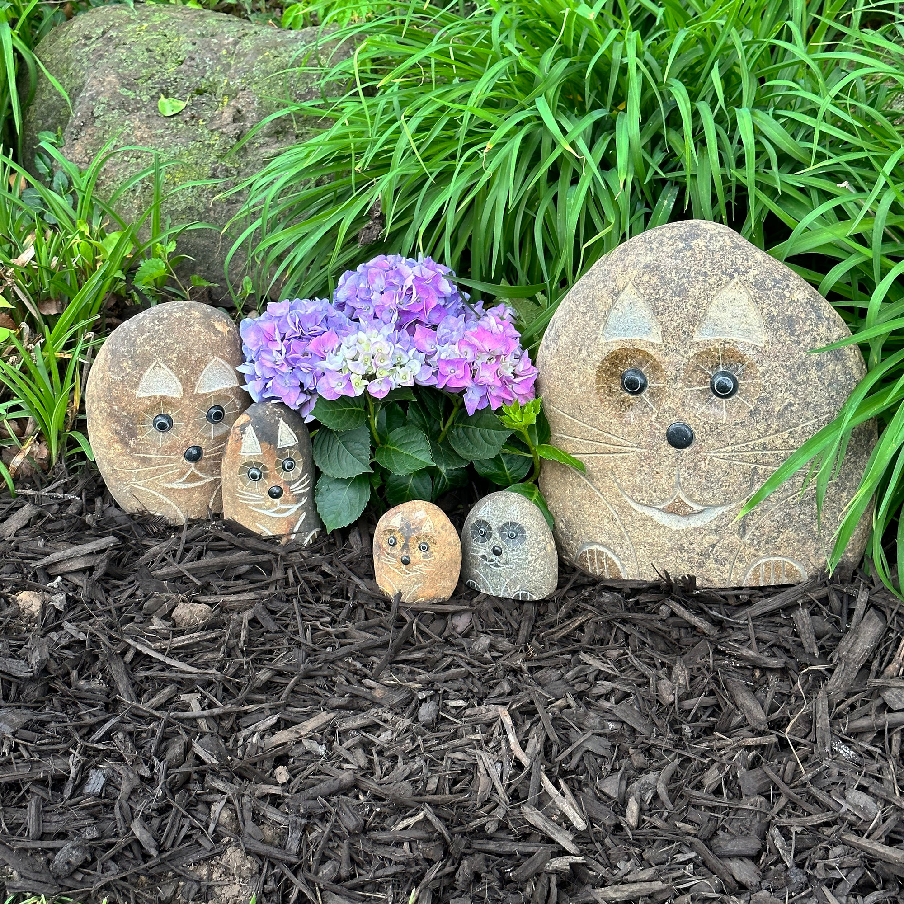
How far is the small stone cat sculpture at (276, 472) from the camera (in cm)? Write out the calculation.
Edge pixels: (260, 403), (273, 536)
Actual size ≈ 34.8 cm
Apparent size = √((273 - 260)² + (536 - 403)²) = 134 px
Focal length ≈ 870 px
Distance = focal length · actual size / apparent size = 870 · 34.8 / 134 = 225.9 cm
